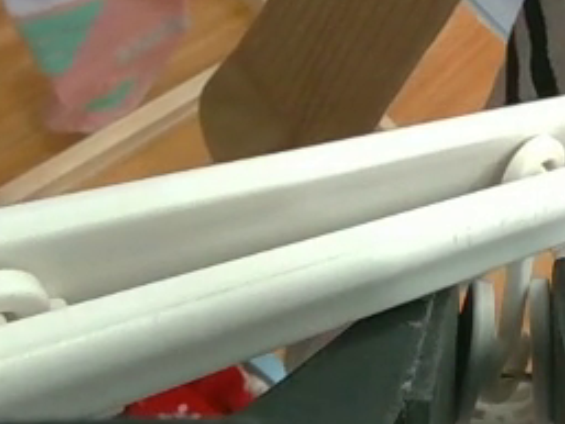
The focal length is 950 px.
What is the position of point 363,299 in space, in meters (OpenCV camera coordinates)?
(0.009, 0.010, 0.108)

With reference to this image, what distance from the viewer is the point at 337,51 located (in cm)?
28.4

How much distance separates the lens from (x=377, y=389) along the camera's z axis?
0.090 metres

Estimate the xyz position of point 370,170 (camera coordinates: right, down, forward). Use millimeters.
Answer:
(11, -5, 116)

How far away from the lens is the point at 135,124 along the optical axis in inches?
25.89

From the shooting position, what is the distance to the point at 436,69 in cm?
79.6

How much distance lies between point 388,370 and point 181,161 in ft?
1.931

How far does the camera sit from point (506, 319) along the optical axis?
0.422 ft

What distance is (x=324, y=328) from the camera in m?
0.107

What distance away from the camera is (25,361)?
3.56 inches

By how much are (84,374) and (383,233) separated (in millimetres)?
35

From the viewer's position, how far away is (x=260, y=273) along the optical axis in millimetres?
101

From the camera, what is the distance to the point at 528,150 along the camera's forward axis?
12.8cm

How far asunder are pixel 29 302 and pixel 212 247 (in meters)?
0.021

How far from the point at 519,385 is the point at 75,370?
0.065 metres

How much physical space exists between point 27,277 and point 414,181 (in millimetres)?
48

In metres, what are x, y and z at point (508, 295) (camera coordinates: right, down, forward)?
(0.031, 0.012, 0.128)
